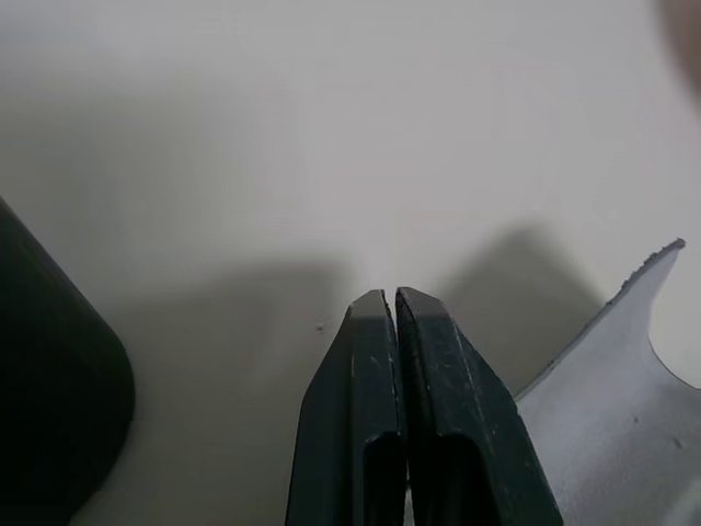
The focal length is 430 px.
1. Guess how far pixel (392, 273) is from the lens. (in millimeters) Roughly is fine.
about 130 mm
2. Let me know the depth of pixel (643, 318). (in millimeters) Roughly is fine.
about 135 mm
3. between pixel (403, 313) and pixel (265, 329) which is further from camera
pixel (265, 329)
